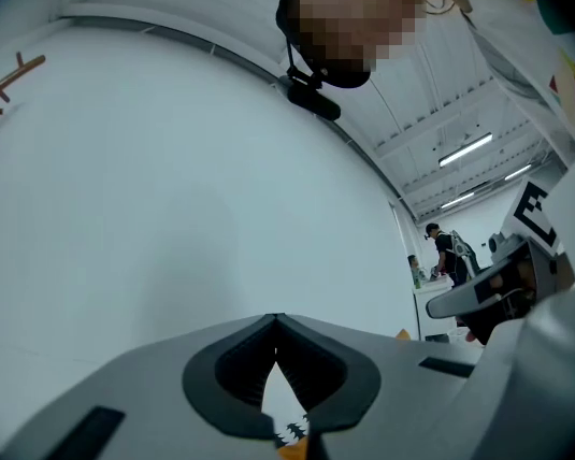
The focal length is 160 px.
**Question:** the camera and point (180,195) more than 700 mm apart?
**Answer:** No.

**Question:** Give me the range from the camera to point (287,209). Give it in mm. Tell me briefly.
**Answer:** I'd say 653 mm.

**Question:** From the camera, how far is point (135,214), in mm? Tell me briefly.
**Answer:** Approximately 287 mm.

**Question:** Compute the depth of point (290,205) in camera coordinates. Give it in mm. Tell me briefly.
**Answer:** Maybe 671 mm.

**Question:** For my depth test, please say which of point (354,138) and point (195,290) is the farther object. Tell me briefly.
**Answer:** I think point (354,138).

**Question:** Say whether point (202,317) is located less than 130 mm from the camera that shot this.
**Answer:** No.

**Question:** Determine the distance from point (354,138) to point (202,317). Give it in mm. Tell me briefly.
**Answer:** That's roughly 2225 mm.

